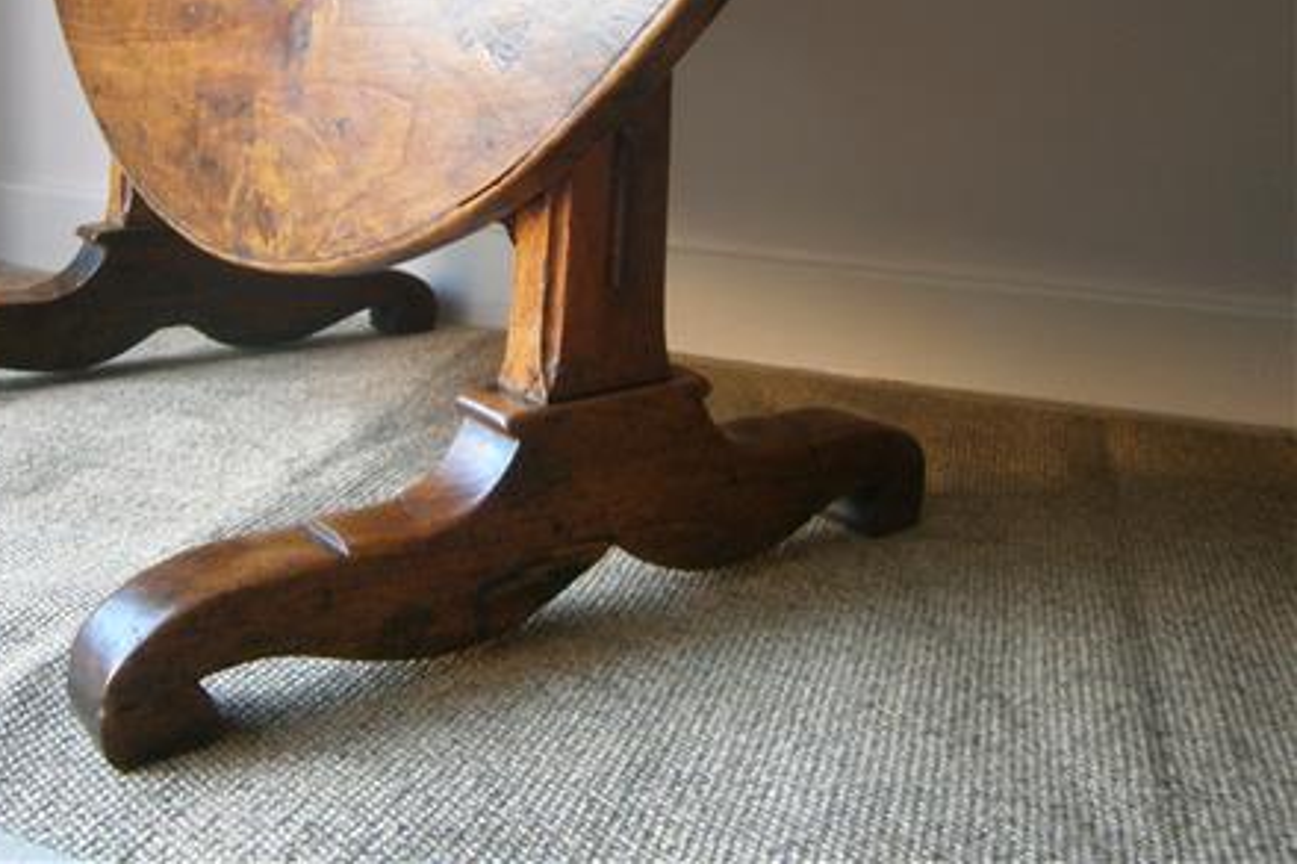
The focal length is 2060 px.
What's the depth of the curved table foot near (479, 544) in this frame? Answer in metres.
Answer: Approx. 1.220 m.
